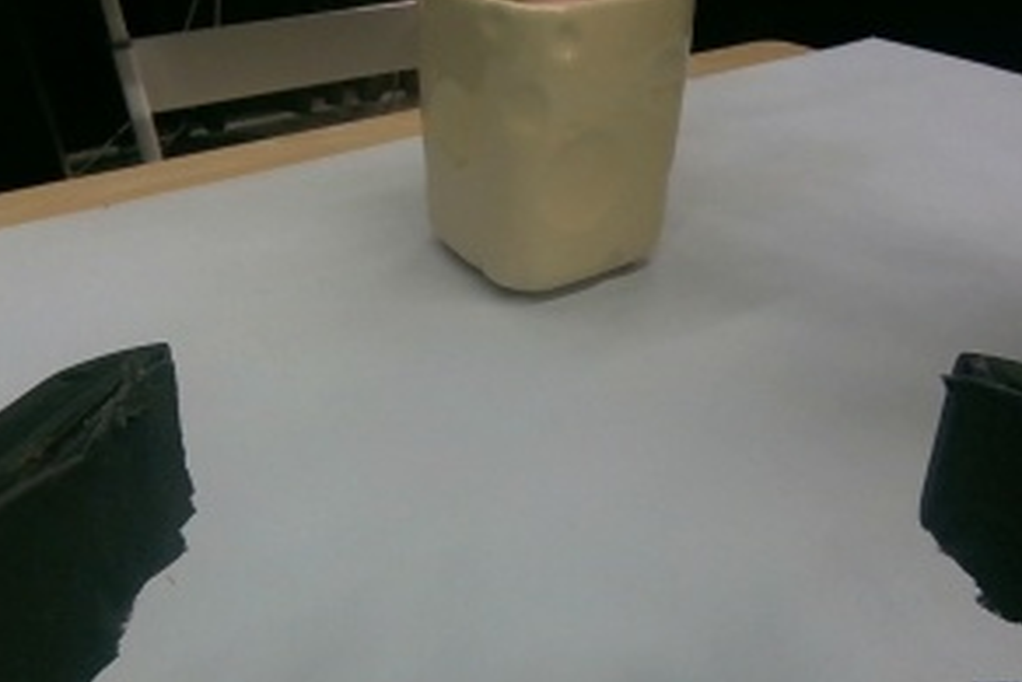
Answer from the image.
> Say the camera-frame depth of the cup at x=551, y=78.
Depth: 0.25 metres.
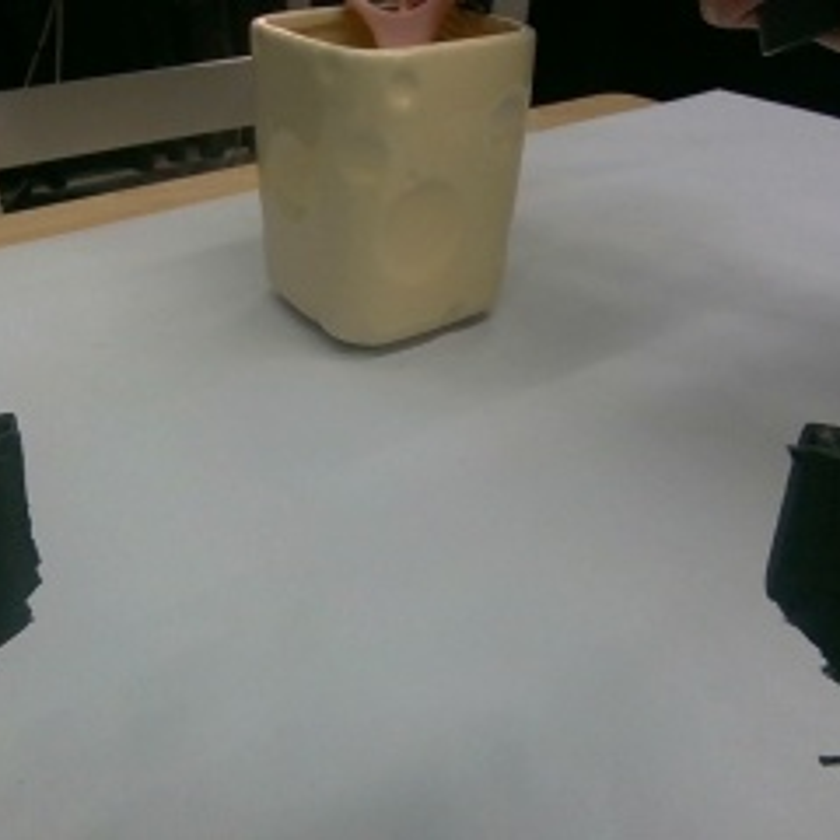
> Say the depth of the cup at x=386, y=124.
Depth: 0.24 metres.
